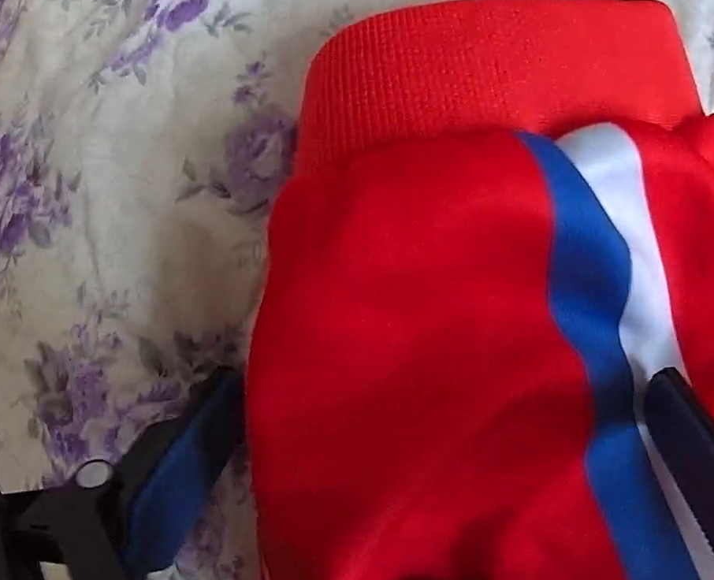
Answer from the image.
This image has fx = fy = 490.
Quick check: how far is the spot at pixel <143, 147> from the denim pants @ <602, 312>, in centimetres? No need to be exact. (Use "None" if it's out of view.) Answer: None
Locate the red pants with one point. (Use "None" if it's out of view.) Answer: <451, 393>
